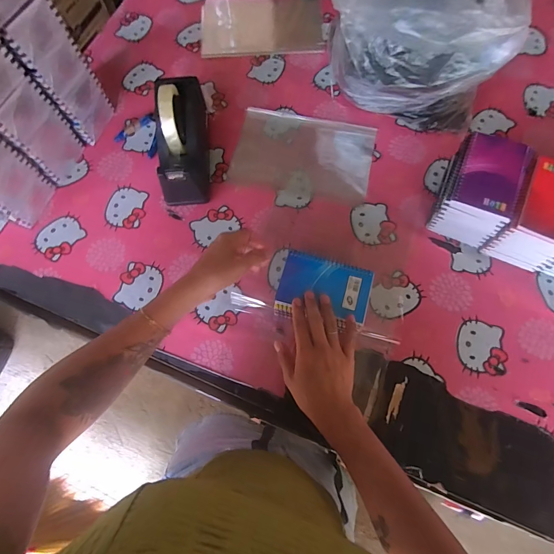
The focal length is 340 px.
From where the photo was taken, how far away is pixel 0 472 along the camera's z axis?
288mm

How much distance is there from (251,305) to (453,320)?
324 millimetres

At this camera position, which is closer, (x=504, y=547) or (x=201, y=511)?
(x=201, y=511)

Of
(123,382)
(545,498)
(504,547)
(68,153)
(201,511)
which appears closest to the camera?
(201,511)

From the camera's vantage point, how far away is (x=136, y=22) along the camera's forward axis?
783mm

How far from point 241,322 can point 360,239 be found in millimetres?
247

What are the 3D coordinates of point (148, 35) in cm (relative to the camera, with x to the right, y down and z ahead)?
(-28.9, -54.3, 77.4)

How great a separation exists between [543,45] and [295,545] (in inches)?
39.20

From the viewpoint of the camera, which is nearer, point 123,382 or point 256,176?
point 123,382

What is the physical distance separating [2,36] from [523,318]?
85.8cm

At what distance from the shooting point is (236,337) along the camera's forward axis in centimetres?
54.8

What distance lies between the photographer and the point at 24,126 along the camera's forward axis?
0.532 meters

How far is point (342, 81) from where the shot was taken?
62.1 cm

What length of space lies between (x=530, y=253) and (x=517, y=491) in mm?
343

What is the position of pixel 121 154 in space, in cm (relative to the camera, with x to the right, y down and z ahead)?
(-30.1, -23.5, 66.3)

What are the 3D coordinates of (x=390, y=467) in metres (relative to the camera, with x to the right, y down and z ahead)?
(0.129, 0.217, 0.392)

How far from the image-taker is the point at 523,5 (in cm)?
45.0

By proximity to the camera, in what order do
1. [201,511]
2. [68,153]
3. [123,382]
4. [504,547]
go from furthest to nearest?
[504,547] → [68,153] → [123,382] → [201,511]

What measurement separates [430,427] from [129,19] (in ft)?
3.365

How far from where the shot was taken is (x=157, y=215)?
0.619m

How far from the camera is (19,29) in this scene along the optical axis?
475 mm

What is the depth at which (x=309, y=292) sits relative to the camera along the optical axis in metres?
0.502

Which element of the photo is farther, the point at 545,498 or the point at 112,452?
the point at 112,452
